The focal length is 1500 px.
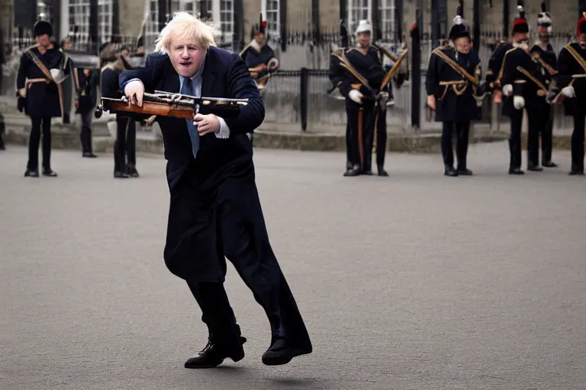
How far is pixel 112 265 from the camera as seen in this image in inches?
415

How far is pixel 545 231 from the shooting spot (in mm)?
12641

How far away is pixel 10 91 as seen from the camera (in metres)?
33.5

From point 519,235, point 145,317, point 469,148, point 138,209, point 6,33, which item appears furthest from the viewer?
point 6,33

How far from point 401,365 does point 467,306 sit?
5.82 ft

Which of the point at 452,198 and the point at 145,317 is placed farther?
the point at 452,198

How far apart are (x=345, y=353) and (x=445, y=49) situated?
12.3 meters

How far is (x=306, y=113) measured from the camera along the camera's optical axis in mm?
27031

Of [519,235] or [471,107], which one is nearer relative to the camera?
[519,235]

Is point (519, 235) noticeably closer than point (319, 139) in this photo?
Yes

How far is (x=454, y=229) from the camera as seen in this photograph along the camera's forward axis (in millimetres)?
12734

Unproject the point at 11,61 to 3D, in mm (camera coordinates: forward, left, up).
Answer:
(33938, 6375, 3036)

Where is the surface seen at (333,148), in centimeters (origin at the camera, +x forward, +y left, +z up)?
(2530, -69, 79)

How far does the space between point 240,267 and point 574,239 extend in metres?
6.03

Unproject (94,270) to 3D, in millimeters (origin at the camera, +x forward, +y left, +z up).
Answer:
(10273, 1364, -521)

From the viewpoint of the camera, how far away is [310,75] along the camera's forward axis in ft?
89.6

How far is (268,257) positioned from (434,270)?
3.74m

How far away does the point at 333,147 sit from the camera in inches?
996

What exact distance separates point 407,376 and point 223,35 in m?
25.0

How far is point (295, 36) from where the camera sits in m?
28.6

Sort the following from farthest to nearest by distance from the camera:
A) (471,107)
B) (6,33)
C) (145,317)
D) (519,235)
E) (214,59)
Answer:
(6,33), (471,107), (519,235), (145,317), (214,59)

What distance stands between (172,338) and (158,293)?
1528 millimetres

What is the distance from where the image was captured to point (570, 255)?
11039mm
